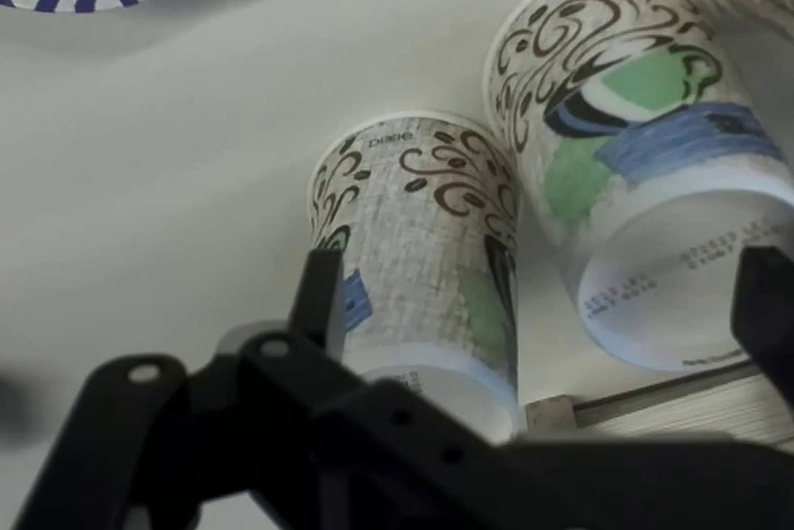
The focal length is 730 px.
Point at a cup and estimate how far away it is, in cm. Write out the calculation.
Location: (661, 187)
Edge pixels: (542, 225), (753, 113)
Apparent size = sqrt((753 - 542)^2 + (225 - 113)^2) = 239 px
True size ≈ 5.9 cm
Distance from the camera = focal length * true size / apparent size = 730 * 5.9 / 239 = 18.0 cm
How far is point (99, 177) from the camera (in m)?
0.30
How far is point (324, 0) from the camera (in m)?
0.25
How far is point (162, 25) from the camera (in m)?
0.26
